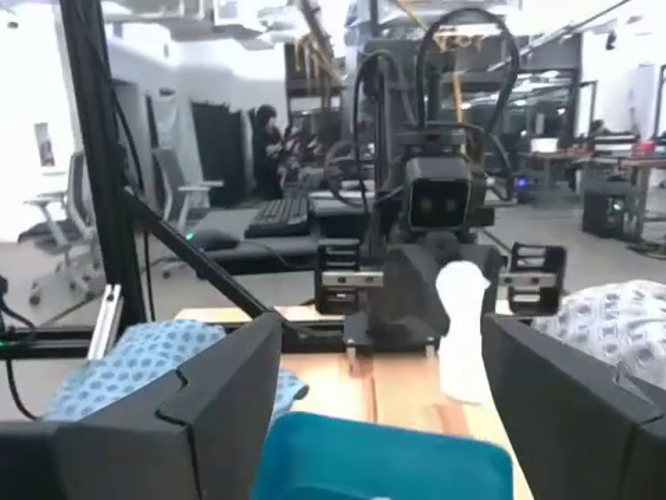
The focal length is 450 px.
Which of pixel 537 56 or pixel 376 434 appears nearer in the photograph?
pixel 376 434

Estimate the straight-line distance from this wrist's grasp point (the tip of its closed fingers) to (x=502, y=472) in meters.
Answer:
0.27

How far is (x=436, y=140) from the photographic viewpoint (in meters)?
0.37

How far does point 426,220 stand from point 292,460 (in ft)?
0.74

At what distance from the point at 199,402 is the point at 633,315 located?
0.56 metres

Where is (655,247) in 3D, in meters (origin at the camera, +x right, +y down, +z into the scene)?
(2.874, -0.018, 3.877)

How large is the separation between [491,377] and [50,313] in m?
3.72

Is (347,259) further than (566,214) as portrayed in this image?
No

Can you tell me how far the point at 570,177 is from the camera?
5132 mm

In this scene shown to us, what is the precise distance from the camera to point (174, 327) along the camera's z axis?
476 mm

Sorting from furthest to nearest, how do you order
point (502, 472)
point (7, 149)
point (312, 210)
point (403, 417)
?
point (7, 149) > point (312, 210) > point (403, 417) > point (502, 472)

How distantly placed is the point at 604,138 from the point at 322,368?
5.32 meters

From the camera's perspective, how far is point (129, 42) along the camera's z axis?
449.9cm

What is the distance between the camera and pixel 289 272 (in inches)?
38.60

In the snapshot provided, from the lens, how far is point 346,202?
1015mm

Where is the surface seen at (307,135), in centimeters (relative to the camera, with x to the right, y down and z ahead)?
(-25.6, -115.7, 457.8)

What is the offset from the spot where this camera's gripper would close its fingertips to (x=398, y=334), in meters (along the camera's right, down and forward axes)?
(0.078, 0.098, 0.514)

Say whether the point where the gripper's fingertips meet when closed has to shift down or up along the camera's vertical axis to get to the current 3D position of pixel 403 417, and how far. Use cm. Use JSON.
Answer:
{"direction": "down", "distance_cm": 15.9}

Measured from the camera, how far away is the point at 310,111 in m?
4.53

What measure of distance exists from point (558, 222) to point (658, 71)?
5.867 feet

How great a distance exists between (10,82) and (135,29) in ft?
3.99

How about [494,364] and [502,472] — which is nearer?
[494,364]

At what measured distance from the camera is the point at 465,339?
0.792ft

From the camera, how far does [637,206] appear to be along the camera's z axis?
4173 millimetres

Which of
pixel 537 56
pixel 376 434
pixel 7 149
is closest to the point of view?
pixel 376 434

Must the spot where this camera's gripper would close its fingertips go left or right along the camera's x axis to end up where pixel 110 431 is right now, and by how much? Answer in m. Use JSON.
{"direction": "left", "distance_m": 0.034}

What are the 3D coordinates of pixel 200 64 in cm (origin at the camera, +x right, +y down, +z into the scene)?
(-133.2, -186.7, 457.8)
